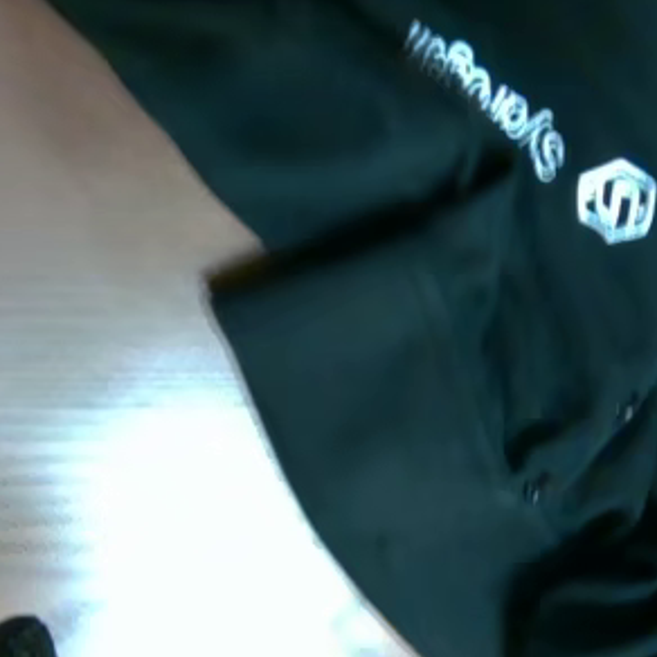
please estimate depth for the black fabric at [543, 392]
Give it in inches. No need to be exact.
approx. 10 in
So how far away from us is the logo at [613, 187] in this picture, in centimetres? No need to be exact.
approx. 23 cm
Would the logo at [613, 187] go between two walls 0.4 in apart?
no
